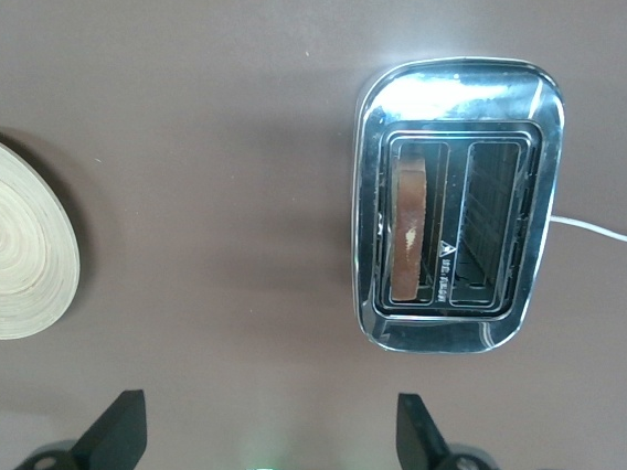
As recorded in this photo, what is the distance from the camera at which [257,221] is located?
0.55 m

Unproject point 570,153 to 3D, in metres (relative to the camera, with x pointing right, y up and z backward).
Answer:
(0.296, 0.093, -0.498)

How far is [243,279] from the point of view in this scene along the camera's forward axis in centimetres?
58.5

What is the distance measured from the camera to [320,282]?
57.7 cm

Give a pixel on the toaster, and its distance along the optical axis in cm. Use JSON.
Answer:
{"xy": [459, 248], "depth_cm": 35.6}

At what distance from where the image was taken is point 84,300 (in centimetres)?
61.9

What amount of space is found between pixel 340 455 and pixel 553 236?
46.2cm

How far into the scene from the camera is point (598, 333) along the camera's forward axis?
57.1 cm

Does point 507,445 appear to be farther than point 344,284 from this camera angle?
Yes

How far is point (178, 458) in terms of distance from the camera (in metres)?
0.71

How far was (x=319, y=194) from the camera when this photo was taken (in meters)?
0.54

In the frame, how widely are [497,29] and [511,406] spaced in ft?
1.66

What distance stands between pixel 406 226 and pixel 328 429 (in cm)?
47.6

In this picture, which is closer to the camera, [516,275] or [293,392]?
[516,275]

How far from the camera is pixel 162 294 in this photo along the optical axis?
0.60m

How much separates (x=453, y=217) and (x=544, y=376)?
15.58 inches

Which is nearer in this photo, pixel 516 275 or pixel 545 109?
pixel 545 109

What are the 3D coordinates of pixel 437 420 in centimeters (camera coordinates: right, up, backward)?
(18.9, -28.3, -64.3)
